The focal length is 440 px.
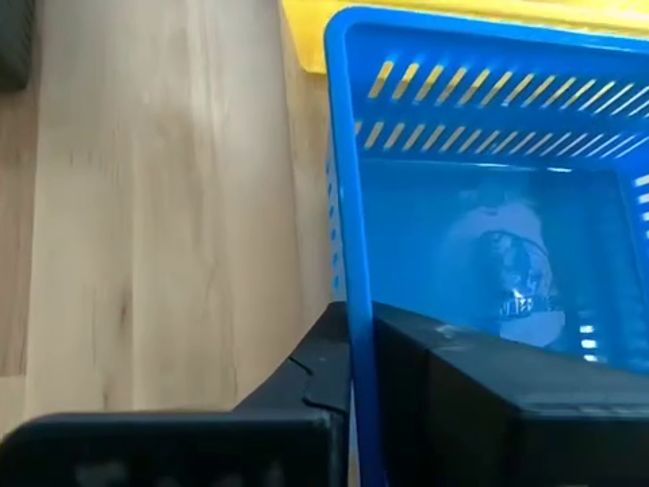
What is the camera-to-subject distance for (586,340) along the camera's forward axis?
20.2cm

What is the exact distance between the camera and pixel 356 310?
0.094m

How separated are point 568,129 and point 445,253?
0.233 ft

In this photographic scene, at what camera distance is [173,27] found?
0.217m

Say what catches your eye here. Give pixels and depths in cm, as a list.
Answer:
- blue basket [509, 244]: 20.2 cm

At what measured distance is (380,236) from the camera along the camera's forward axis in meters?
0.189

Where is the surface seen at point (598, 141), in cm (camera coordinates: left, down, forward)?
(-12.0, -4.5, 19.5)

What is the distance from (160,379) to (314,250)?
3.47 inches

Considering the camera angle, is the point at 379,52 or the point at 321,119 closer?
the point at 379,52

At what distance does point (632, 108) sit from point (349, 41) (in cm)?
12.3

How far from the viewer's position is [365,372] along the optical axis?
0.089m

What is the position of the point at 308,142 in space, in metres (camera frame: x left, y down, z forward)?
(0.008, -0.049, 0.215)

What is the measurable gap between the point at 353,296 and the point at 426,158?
0.405 ft

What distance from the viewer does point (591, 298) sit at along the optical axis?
207mm

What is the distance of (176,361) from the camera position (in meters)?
0.188

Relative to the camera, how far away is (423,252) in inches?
7.54

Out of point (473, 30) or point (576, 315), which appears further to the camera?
point (576, 315)

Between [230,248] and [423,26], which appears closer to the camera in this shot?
[423,26]
